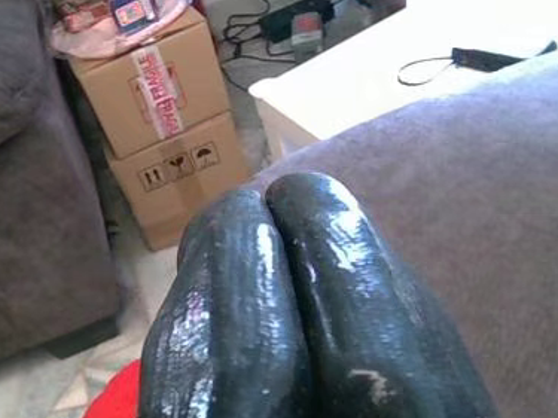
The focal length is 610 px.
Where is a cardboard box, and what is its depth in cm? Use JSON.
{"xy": [171, 179], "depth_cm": 111.3}
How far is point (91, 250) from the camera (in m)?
0.919
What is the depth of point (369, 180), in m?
0.378
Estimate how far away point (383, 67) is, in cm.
85.5
